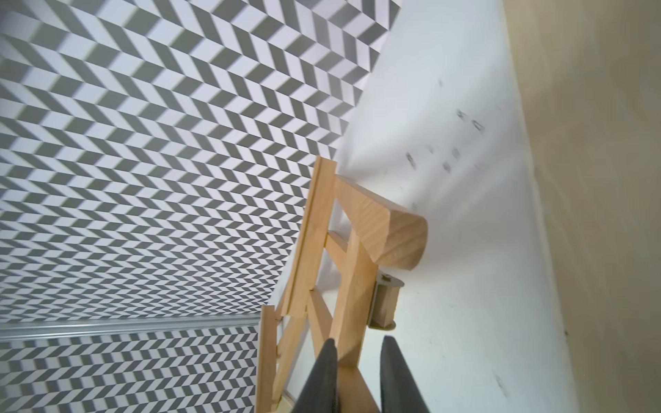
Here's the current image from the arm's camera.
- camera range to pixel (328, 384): 2.7 inches
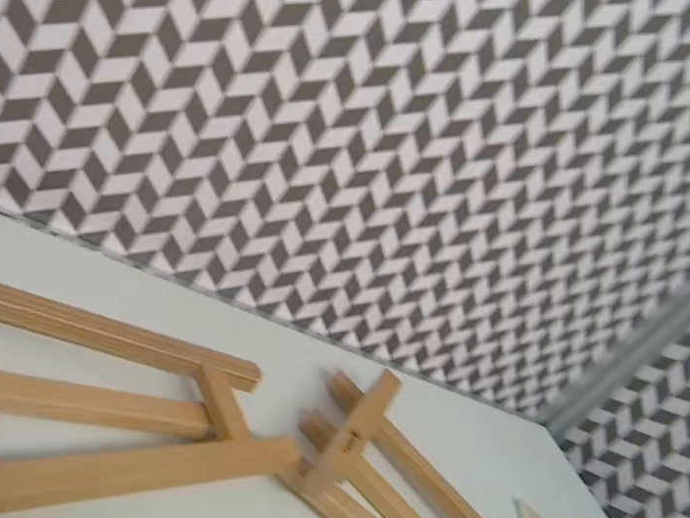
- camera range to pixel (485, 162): 27.6 inches
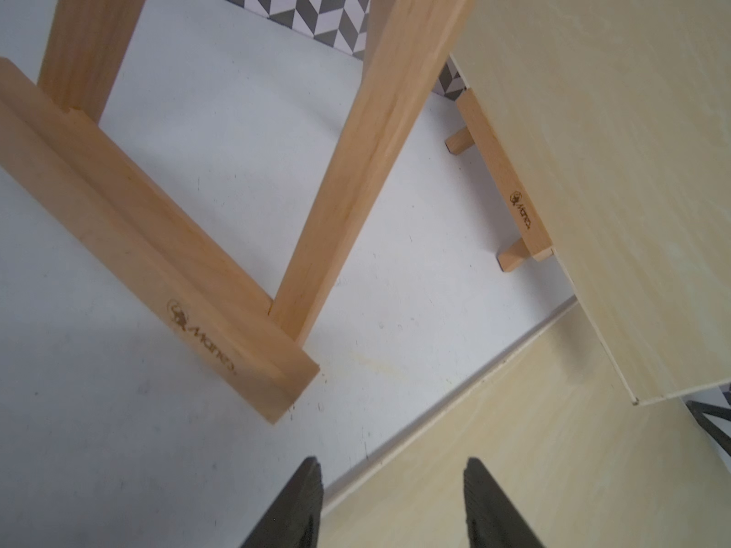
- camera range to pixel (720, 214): 7.5 inches
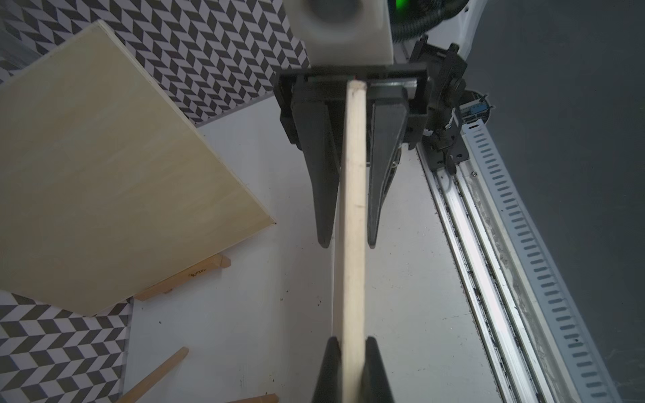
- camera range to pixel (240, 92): 26.5 inches
